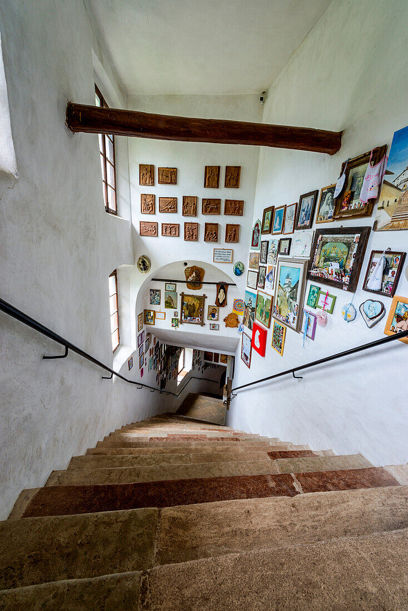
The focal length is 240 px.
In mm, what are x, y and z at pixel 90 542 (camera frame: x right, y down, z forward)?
(-389, 817, 838)

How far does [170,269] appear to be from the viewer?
5.05 meters

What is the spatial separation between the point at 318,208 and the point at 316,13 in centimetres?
190

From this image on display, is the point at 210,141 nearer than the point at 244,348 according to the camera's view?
Yes

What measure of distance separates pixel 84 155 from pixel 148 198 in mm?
1895

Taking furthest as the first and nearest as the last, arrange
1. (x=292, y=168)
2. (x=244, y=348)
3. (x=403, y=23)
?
(x=244, y=348) > (x=292, y=168) > (x=403, y=23)

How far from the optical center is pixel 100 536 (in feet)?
2.80

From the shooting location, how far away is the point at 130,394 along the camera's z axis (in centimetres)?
444

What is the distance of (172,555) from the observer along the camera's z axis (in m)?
0.78

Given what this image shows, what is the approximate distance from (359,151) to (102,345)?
10.1ft

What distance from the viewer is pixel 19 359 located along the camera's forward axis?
139cm

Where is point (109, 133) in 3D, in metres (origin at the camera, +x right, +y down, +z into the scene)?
(-0.83, -1.52, 2.15)

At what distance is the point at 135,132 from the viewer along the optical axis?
87.3 inches

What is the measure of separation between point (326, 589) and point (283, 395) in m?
2.39

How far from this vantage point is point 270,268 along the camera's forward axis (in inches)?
130

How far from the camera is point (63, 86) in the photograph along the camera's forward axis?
192cm

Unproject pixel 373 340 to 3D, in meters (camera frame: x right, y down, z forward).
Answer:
(1.12, 0.23, 1.61)

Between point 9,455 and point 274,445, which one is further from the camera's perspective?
point 274,445

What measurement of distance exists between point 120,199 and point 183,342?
3.46m

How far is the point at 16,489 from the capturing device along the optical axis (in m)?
1.36

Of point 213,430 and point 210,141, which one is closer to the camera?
point 210,141

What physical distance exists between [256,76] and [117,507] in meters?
4.81

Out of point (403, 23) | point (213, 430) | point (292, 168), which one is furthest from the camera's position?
point (213, 430)
